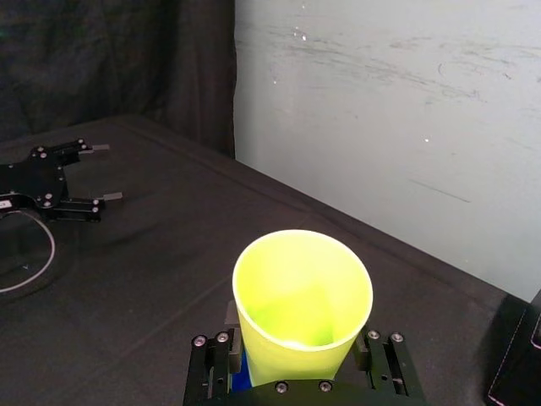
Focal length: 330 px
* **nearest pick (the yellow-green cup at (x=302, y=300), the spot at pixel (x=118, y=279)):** the yellow-green cup at (x=302, y=300)
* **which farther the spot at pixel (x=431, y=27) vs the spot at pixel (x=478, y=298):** the spot at pixel (x=431, y=27)
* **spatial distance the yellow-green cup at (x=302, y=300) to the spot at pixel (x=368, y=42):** 60cm
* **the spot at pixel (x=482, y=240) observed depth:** 62cm
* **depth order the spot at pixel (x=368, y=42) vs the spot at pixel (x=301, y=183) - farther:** the spot at pixel (x=301, y=183)
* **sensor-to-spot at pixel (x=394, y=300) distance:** 36cm
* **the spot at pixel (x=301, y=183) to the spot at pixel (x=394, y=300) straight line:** 57cm
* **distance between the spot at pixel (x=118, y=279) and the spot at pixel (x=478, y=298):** 40cm
